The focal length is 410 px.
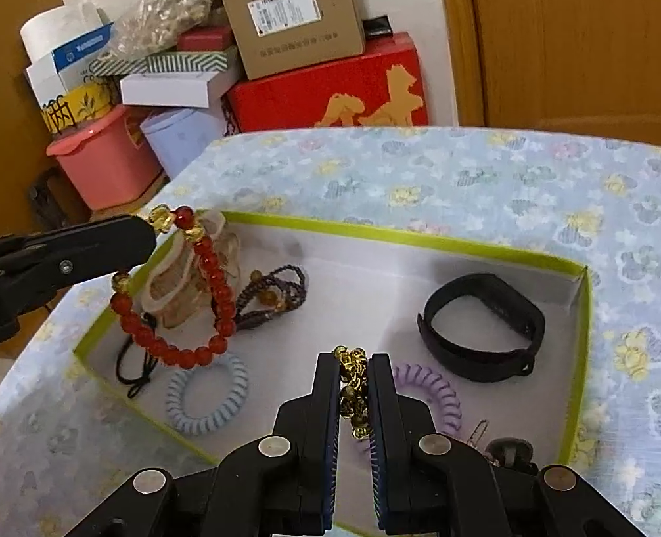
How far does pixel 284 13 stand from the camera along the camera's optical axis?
0.655 meters

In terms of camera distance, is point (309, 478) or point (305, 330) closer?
point (309, 478)

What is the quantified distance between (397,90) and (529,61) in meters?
0.342

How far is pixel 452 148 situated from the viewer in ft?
1.109

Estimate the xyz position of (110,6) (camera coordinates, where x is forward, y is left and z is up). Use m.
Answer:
(0.773, 0.580, 0.674)

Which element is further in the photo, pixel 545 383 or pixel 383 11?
pixel 383 11

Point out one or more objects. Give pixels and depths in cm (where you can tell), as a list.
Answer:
- black wristband (476,327): 20.4 cm
- green-edged tray (582,349): 14.8 cm
- gold chain (351,383)
- red bead bracelet (195,312)

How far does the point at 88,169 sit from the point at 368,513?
35.09 inches

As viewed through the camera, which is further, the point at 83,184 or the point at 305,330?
the point at 83,184

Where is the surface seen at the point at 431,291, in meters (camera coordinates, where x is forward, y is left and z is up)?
(0.227, -0.058, -0.013)

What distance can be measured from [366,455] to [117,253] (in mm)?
137

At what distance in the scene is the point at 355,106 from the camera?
0.775 m

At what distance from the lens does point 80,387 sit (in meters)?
0.248

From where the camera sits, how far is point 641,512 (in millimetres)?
110

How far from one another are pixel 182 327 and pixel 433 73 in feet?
2.786

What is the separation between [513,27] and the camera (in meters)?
0.710

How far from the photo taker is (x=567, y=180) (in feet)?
0.891

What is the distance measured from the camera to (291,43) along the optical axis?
0.699 meters
